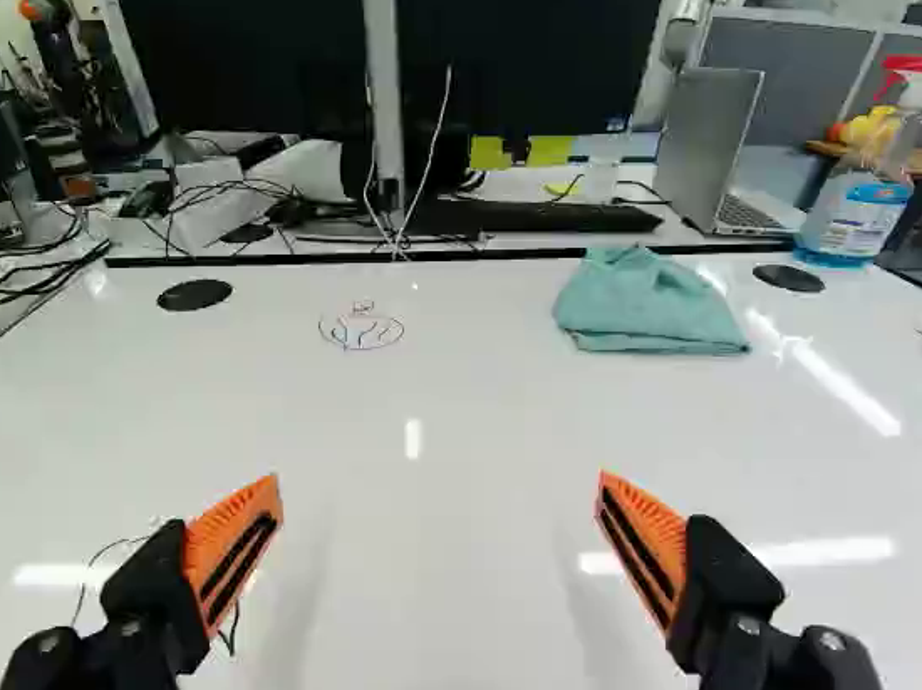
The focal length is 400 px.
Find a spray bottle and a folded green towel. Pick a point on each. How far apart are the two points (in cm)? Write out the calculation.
Spray bottle: pixel (862, 188), depth: about 53.5 cm
Folded green towel: pixel (651, 303), depth: about 44.1 cm
Offset in the image plane: about 40.3 cm
Depth offset = 53.5 - 44.1 = 9.4 cm
Straight-line distance = sqrt(offset in the image plane^2 + depth offset^2) = sqrt(40.3^2 + 9.4^2) = 41.4 cm
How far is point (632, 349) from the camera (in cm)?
42.9
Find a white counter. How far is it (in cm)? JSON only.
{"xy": [403, 416], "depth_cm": 33.7}
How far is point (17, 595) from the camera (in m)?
0.211
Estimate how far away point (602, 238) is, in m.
0.679
